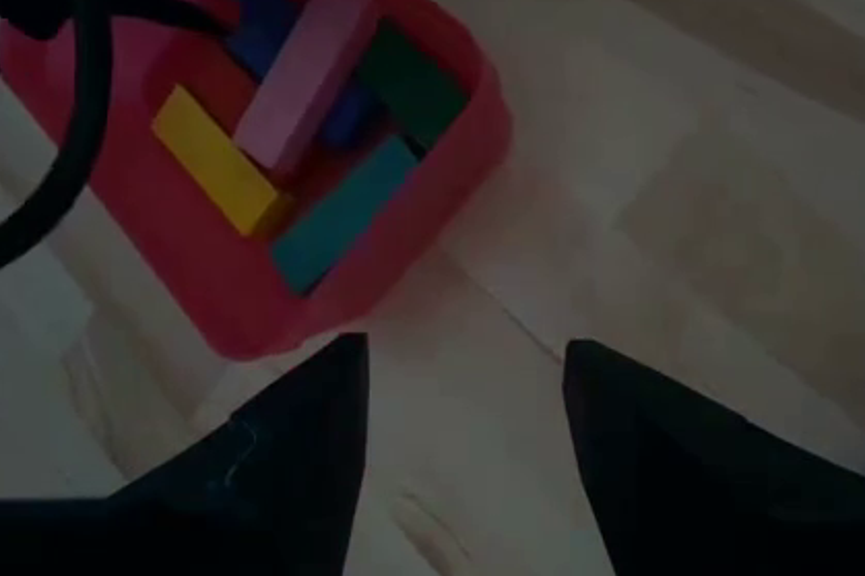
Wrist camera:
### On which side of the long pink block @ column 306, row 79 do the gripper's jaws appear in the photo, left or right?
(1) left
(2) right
2

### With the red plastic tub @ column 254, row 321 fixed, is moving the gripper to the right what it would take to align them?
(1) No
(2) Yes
1

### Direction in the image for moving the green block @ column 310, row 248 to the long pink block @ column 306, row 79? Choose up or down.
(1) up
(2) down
1

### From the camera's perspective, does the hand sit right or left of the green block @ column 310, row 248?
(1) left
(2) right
2

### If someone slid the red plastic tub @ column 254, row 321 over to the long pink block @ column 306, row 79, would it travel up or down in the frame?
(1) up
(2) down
1

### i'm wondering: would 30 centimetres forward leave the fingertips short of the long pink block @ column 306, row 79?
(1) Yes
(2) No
2

